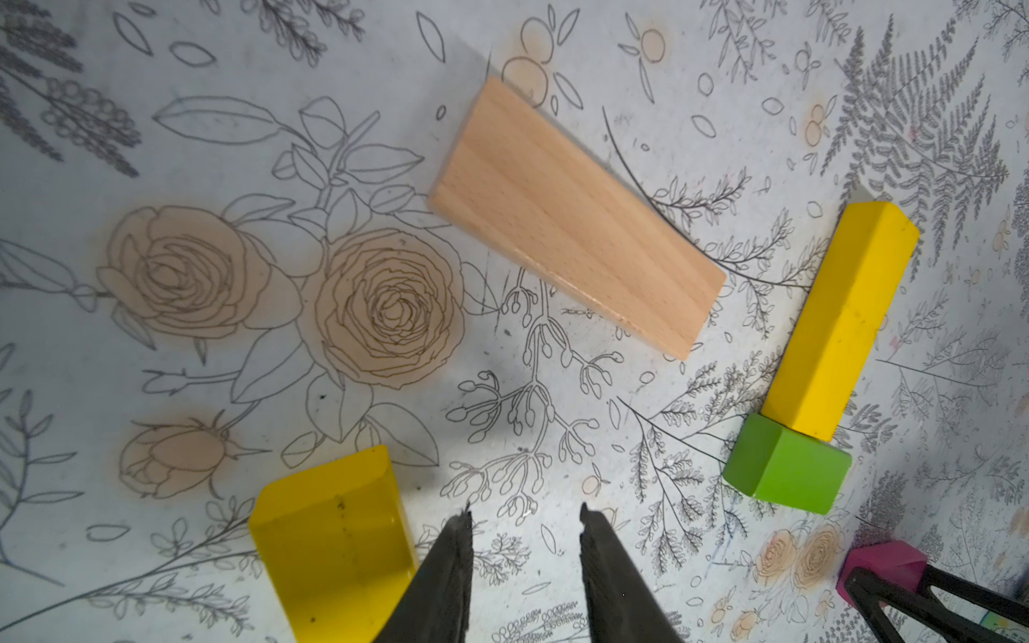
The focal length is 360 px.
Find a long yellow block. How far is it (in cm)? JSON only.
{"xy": [877, 235], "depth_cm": 14.1}
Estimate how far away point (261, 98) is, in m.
0.075
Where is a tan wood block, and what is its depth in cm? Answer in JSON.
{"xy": [527, 193], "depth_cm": 8.6}
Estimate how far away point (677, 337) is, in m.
0.113
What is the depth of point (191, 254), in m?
0.076
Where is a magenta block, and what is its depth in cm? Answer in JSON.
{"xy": [891, 559], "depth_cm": 22.2}
